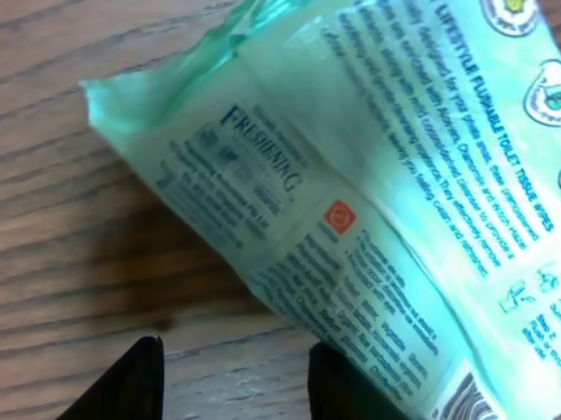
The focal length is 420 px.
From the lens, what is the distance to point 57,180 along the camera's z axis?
0.095m

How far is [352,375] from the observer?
0.076m

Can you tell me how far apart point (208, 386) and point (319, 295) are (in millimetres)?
44

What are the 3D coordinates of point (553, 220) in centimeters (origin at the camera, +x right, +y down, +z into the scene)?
(5.4, 0.2, 8.9)

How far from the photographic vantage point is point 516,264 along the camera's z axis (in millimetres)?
92

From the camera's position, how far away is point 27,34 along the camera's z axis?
0.290 feet

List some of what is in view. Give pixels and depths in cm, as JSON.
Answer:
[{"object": "barcode", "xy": [475, 410], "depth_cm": 9.9}, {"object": "mint-green wipes packet", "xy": [415, 196], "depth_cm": 8.4}]

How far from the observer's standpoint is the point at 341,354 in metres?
0.085

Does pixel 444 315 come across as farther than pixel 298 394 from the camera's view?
No

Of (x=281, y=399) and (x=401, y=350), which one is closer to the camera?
(x=401, y=350)

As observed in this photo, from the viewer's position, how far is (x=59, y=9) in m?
0.089

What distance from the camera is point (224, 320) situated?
0.107 metres

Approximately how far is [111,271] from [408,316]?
0.227ft

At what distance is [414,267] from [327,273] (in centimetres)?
1.8

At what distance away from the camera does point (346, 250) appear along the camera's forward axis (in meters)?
0.086

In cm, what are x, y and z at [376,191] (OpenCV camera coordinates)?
(1.8, -0.4, 8.3)
